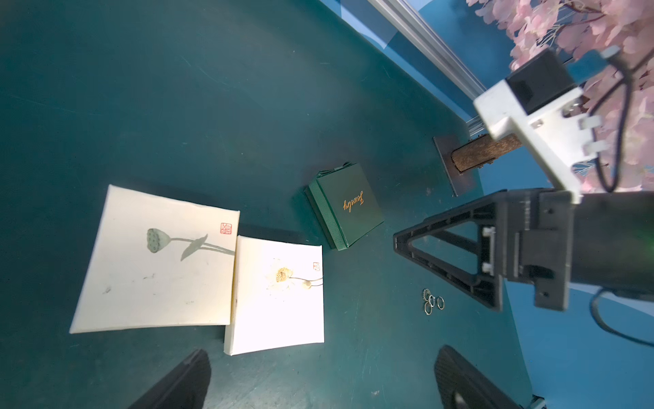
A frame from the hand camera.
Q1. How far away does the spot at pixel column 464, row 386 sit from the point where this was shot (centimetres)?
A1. It's 7.3 centimetres away.

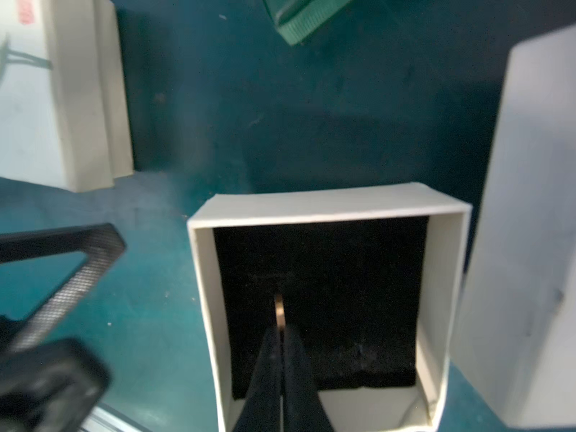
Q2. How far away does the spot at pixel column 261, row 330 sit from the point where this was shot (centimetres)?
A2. It's 10.9 centimetres away.

